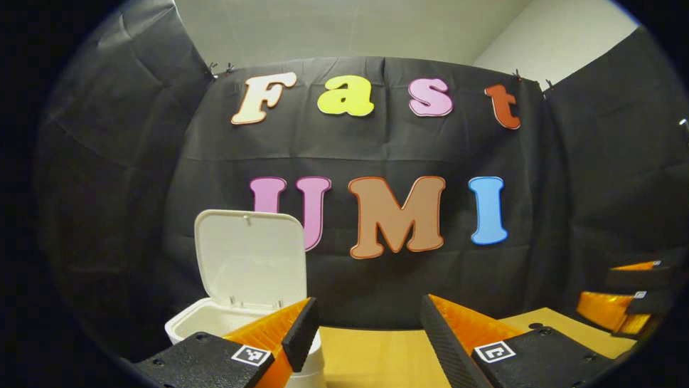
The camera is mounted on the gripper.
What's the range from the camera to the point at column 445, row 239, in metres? approx. 0.672 m
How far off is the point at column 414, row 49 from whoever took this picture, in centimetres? approx. 164.2 cm
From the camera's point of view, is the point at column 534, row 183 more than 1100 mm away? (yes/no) no
